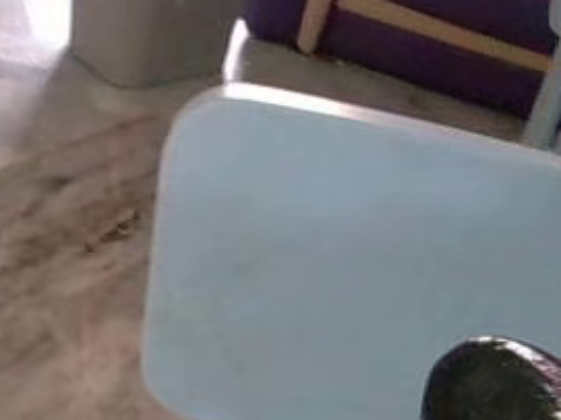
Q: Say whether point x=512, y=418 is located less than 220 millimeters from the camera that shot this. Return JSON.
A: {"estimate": true}
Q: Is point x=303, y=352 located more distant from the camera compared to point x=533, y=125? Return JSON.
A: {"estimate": false}
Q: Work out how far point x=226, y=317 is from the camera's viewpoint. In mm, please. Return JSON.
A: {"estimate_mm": 431}
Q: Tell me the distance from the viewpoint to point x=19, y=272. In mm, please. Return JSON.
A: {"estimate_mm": 1165}
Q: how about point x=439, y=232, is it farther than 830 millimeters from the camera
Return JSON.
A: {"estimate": false}
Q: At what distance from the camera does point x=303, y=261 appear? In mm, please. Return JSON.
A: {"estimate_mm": 418}
